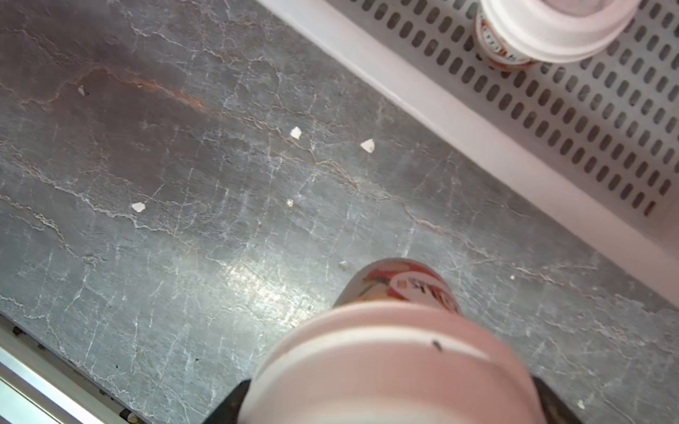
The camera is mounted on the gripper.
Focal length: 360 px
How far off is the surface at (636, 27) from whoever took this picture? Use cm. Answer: 19.6 cm.
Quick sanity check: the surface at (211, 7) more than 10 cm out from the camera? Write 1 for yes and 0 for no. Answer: 1
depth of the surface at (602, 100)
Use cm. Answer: 20.3 cm.
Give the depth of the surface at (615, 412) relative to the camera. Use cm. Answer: 22.4 cm.
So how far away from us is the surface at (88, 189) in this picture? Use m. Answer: 0.263 m.
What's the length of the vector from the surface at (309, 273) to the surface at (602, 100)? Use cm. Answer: 21.7 cm.
